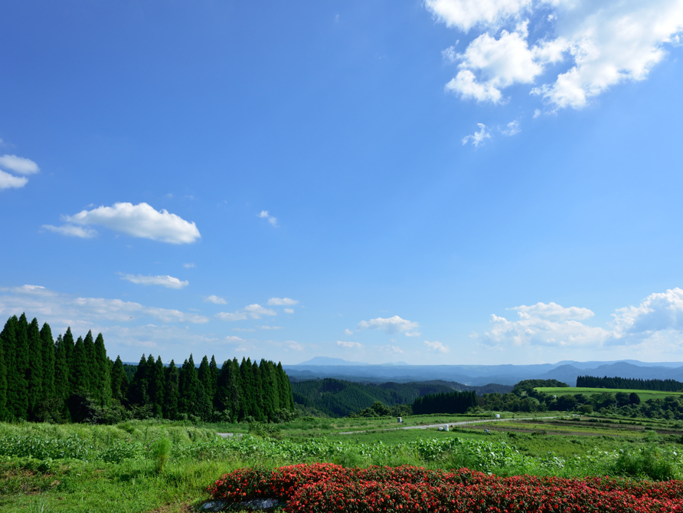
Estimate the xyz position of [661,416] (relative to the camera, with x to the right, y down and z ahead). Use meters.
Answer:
(53.17, 26.70, 64.87)

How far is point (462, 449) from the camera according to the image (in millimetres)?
10710

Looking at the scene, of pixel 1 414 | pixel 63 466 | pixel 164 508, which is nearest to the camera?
pixel 164 508

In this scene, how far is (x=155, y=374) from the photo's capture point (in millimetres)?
39950

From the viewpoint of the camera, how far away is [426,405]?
8019 cm

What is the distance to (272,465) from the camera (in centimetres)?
939

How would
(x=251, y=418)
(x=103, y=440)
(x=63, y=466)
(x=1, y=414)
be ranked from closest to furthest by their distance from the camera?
1. (x=63, y=466)
2. (x=103, y=440)
3. (x=1, y=414)
4. (x=251, y=418)

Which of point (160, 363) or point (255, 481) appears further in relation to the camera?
point (160, 363)

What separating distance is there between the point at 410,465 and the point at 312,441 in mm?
4825

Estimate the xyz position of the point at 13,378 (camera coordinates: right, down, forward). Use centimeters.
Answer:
(-2549, 947, 2851)

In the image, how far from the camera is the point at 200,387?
136ft

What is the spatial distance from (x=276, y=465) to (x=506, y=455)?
630cm

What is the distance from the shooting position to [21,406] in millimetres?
28328

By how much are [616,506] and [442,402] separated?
7737 cm

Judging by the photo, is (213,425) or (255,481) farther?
(213,425)

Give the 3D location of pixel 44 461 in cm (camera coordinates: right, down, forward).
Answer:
(-727, 501, 901)

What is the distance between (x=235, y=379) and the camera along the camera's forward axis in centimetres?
4451

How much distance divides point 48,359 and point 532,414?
64687 millimetres

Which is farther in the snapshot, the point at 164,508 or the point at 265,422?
the point at 265,422

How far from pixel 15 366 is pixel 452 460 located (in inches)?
1348

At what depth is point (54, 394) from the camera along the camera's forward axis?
30.9 meters

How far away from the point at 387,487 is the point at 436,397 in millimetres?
79787

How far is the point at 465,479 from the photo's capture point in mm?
7983
